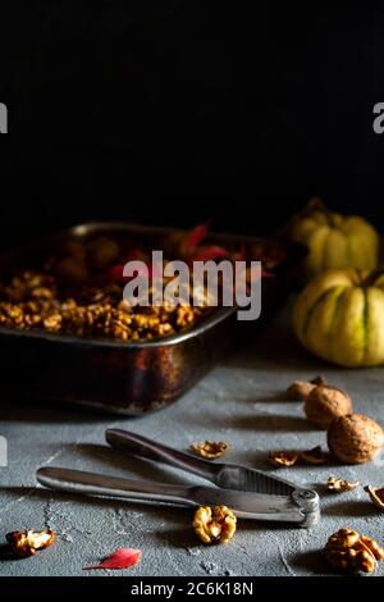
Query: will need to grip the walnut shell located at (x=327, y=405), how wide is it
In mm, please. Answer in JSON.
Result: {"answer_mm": 35}
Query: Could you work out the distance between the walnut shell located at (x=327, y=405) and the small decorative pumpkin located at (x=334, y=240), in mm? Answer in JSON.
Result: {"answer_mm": 313}
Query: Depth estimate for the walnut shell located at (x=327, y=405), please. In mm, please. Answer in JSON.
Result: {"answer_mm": 1033}
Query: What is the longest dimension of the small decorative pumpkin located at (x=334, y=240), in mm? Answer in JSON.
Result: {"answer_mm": 87}
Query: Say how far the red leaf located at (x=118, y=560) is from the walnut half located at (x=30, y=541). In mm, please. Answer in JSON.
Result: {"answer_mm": 57}
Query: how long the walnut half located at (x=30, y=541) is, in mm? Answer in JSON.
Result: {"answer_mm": 28}
